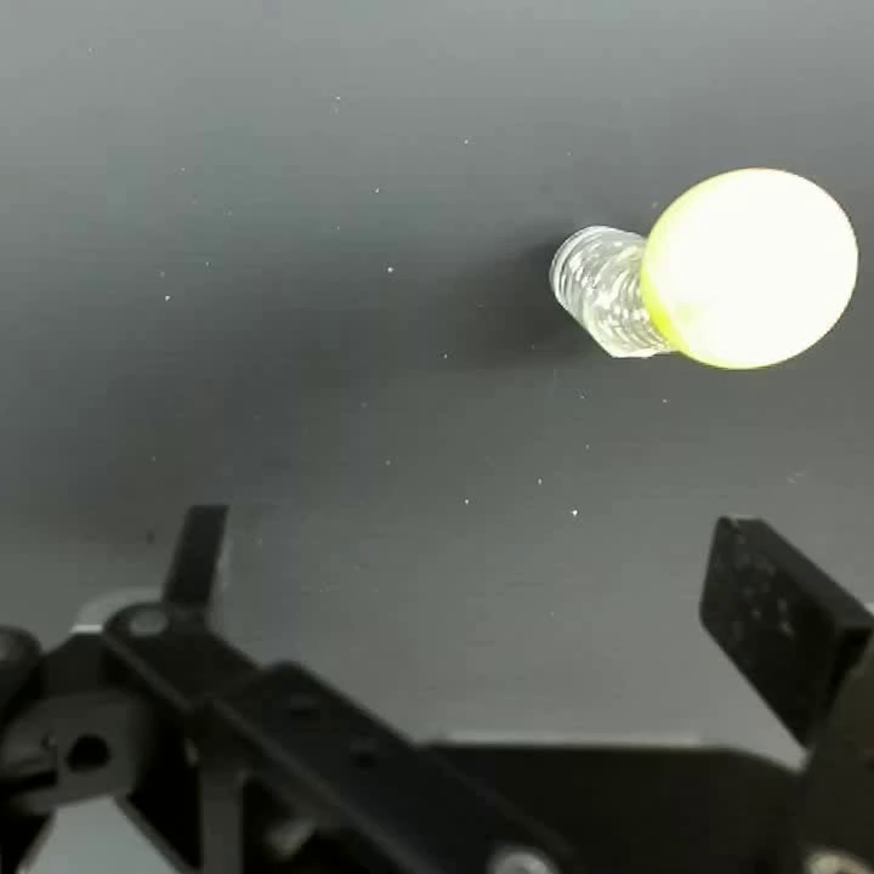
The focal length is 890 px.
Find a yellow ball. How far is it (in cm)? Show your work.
Location: (752, 240)
Endpoints: (749, 169), (749, 367)
Apparent size = 367 − 169 = 198 px
Actual size ≈ 7.3 cm
Distance = focal length × actual size / apparent size = 890 × 7.3 / 198 = 32.8 cm
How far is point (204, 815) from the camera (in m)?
0.099
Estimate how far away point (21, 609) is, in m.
0.553
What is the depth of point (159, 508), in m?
0.530
